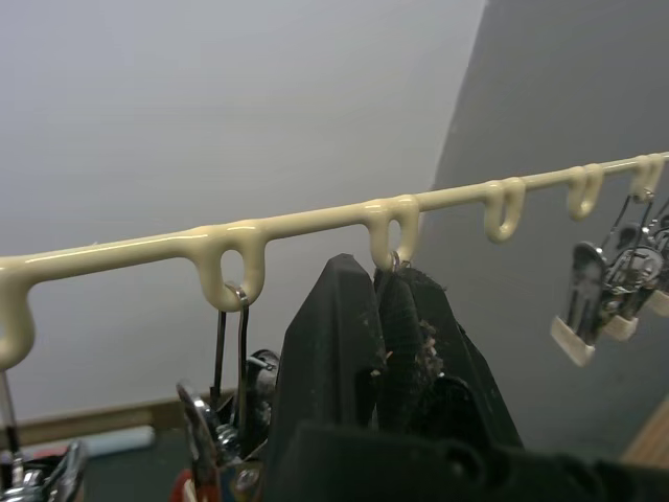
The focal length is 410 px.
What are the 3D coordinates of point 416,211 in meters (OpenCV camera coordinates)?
(0.023, -0.011, 0.113)

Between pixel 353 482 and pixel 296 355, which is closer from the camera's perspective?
pixel 353 482

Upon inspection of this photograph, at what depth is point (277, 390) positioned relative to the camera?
6.7cm

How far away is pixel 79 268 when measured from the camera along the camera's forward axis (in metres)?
0.08

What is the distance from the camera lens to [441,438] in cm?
6.7

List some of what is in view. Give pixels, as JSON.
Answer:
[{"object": "clip hanger", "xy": [314, 221]}, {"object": "dark clip", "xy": [235, 346]}]

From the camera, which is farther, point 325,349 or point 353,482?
point 325,349

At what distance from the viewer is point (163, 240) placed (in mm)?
90

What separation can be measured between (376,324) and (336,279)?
1.4cm

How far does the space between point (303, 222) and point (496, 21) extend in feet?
2.72

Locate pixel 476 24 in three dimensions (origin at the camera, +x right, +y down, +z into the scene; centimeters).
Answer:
(29.3, -45.8, 82.6)

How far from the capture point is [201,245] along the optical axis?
9.3 centimetres

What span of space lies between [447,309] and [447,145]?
0.90 m

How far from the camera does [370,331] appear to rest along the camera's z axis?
0.225 feet

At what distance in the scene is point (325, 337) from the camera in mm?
68

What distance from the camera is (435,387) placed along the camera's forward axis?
0.07 metres

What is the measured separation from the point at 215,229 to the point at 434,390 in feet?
0.19
